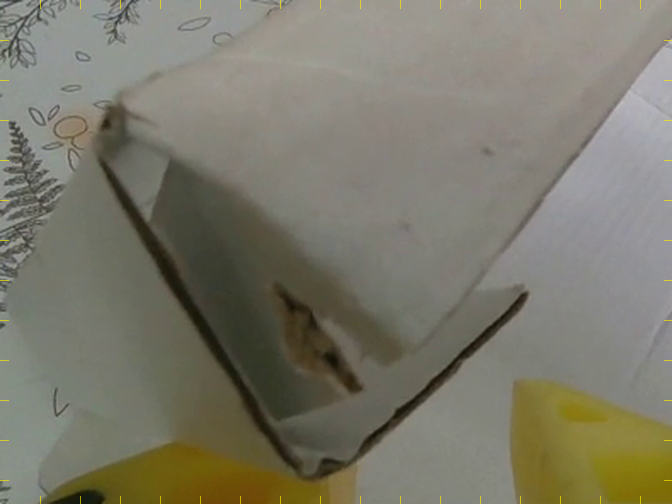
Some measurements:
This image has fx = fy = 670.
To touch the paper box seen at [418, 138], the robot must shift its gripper 0.2 centimeters to the left, 5.4 centimeters up and 2.8 centimeters back.
